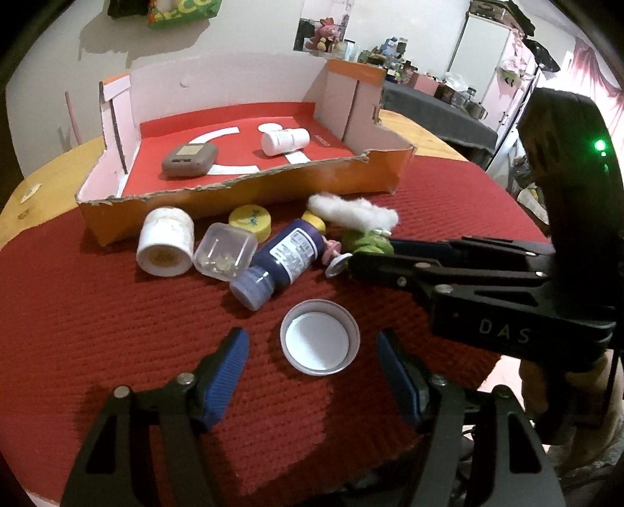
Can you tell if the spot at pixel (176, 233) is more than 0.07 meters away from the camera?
Yes
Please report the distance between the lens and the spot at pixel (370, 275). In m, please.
It's roughly 0.132 meters from the lens.
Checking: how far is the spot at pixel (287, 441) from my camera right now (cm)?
I'd say 9.1 centimeters.
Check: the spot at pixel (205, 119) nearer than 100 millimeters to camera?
No
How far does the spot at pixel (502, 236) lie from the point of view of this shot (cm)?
Around 23.8 centimeters.
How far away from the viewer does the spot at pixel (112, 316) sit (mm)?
Approximately 106 millimeters.
